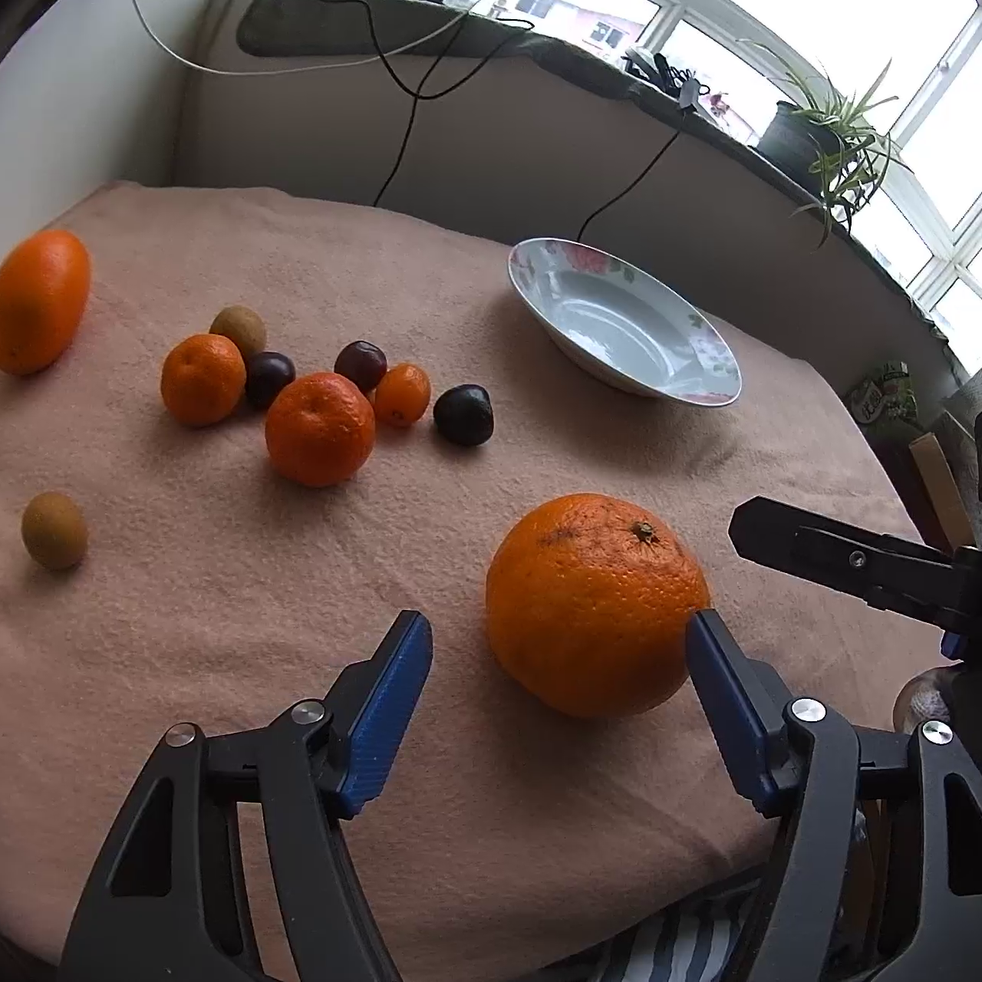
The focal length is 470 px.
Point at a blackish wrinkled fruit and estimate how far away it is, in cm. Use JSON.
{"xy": [463, 415], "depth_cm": 19.4}
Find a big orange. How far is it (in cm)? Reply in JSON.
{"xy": [594, 599], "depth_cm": 11.9}
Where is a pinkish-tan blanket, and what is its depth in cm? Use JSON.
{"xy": [187, 637], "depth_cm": 10.3}
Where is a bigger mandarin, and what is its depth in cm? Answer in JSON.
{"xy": [319, 428], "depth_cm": 14.0}
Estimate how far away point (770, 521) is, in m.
0.126
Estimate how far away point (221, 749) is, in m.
0.062
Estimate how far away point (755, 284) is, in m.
0.600
